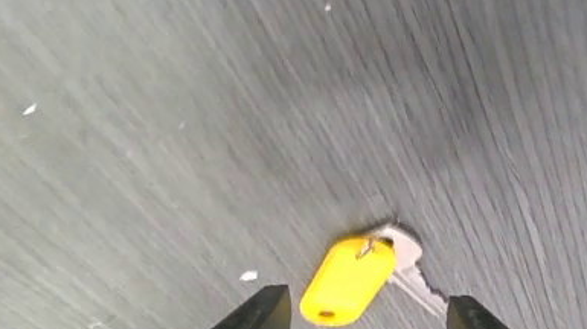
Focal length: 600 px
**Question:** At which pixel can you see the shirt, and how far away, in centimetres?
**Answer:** no shirt visible

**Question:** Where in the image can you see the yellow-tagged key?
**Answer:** [349, 282]

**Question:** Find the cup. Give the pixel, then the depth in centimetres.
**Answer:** not in frame

